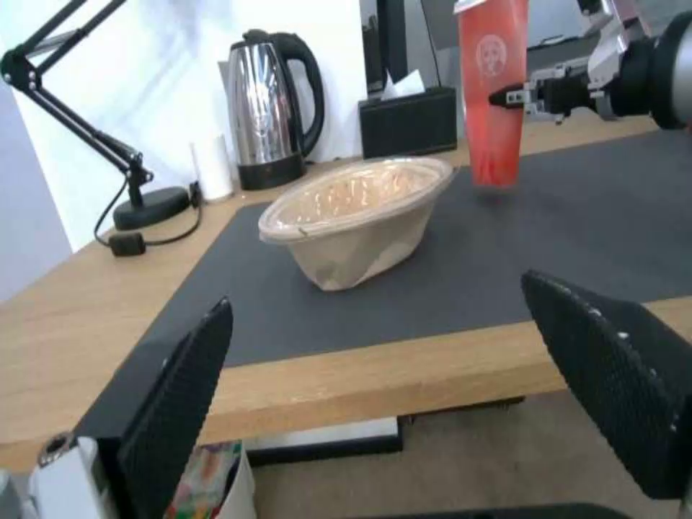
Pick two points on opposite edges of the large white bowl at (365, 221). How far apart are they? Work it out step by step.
True span: about 12.5 cm
Edge pixels: (338, 168), (389, 267)
Span in pixels = sqrt((389 - 338)^2 + (267 - 168)^2) = 111 px
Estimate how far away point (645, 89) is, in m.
0.296
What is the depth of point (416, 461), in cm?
118.7
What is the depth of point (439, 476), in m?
1.135
